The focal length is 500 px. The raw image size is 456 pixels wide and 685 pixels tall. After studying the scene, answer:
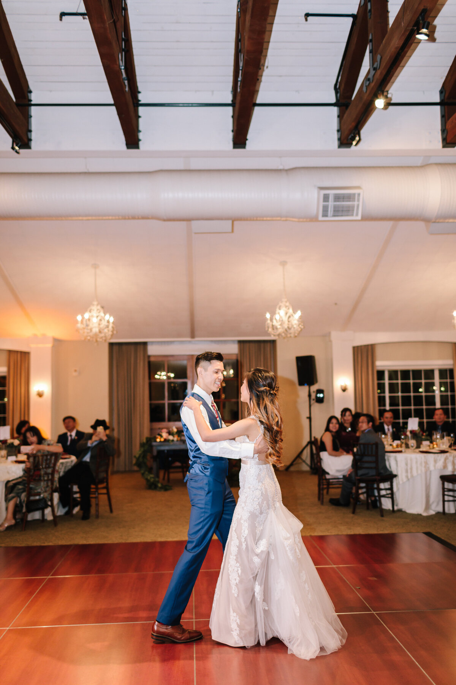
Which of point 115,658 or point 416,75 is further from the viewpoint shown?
point 416,75

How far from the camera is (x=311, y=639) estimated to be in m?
2.76

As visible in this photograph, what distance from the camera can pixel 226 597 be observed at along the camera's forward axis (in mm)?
2891

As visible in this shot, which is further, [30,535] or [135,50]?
[30,535]

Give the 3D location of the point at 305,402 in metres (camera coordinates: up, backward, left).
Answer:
(-1.32, -11.00, -1.71)

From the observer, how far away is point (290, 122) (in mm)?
5035

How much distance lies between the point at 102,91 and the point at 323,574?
4891 mm

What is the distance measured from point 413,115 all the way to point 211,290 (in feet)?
14.9

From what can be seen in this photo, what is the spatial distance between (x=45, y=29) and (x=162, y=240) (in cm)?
330

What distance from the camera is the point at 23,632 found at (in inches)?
127

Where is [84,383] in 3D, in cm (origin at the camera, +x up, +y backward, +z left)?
(-89, -1094, 315)

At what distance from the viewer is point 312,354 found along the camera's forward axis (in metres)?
11.0

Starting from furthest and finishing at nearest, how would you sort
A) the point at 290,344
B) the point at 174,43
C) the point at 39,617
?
the point at 290,344 > the point at 174,43 > the point at 39,617

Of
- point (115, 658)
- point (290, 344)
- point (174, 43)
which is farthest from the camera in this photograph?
point (290, 344)

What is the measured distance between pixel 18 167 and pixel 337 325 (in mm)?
6721

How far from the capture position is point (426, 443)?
23.3 ft

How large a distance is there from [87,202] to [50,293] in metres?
4.02

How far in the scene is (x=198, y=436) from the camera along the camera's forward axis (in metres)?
2.96

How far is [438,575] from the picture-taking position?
406 centimetres

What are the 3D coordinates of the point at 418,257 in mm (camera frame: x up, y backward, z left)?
(1344, -7855, -3016)

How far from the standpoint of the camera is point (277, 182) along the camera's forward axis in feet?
16.5

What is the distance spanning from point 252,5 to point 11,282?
21.2 feet

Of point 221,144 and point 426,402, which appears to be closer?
point 221,144
